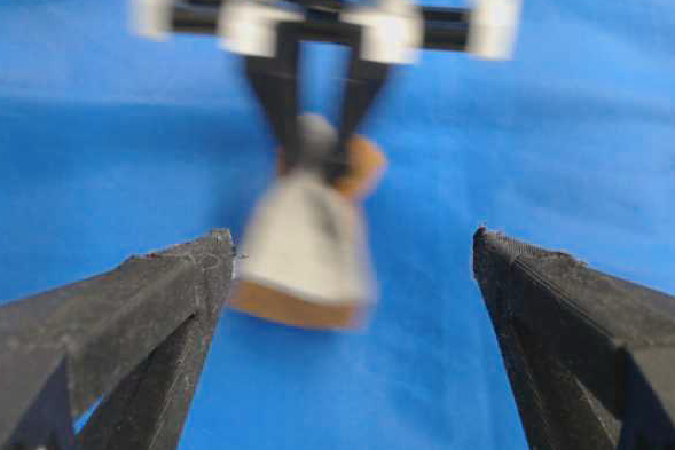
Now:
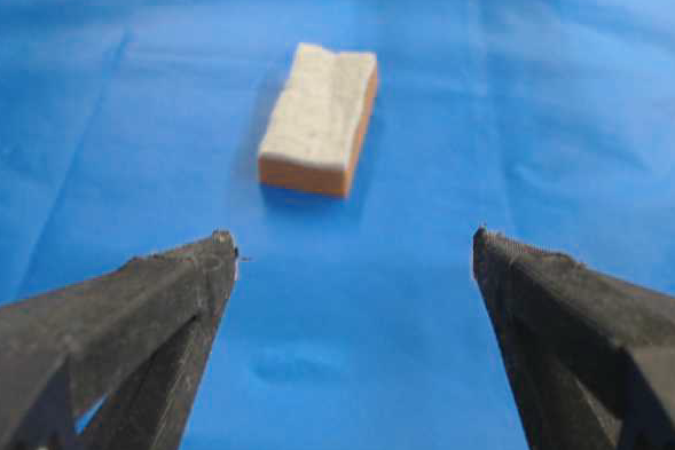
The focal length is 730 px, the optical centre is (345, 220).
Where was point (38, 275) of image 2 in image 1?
out of view
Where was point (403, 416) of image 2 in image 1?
out of view
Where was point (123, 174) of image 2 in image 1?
out of view
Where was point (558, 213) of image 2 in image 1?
hidden
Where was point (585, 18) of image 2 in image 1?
[594, 13]
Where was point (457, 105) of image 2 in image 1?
[418, 172]
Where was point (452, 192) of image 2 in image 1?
[406, 327]
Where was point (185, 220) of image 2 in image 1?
hidden
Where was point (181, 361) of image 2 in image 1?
on the gripper
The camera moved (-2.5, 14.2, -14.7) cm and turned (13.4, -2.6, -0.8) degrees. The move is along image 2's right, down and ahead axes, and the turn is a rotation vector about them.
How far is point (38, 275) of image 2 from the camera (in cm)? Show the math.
In image 1: out of view, so can't triangulate
Depth by eye ~ 40.4 cm
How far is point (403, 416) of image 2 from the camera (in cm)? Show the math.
In image 1: out of view, so can't triangulate
Depth by eye ~ 36.3 cm
